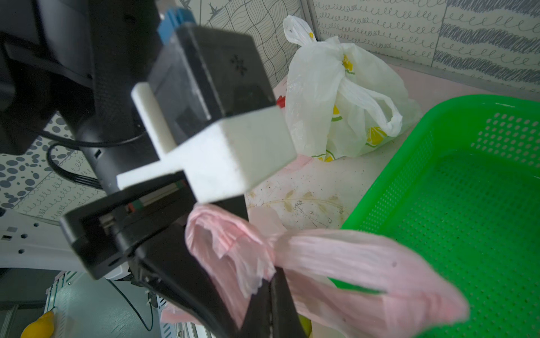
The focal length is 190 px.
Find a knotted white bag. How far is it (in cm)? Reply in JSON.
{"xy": [321, 87], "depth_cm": 31.8}
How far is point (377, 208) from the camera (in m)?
0.296
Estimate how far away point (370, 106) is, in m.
0.271
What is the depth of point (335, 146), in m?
0.382
